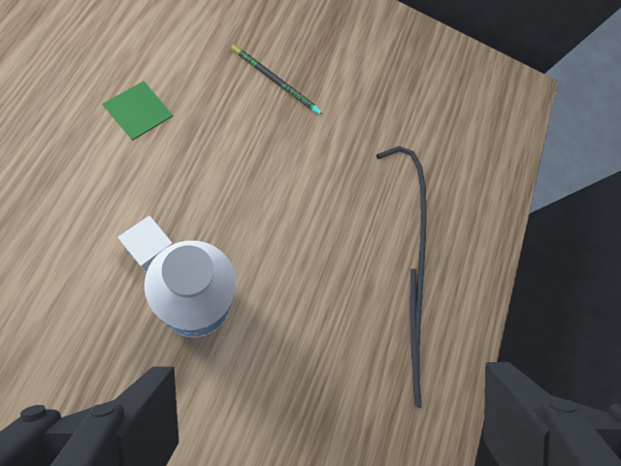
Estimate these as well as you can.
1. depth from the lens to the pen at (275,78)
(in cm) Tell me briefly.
About 48.9 cm.
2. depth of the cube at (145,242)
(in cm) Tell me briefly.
About 38.7 cm.
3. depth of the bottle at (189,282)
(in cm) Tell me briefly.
About 26.2 cm.
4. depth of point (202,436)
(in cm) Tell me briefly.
About 38.3 cm.
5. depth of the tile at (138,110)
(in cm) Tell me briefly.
About 45.0 cm.
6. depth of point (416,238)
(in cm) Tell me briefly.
About 48.0 cm.
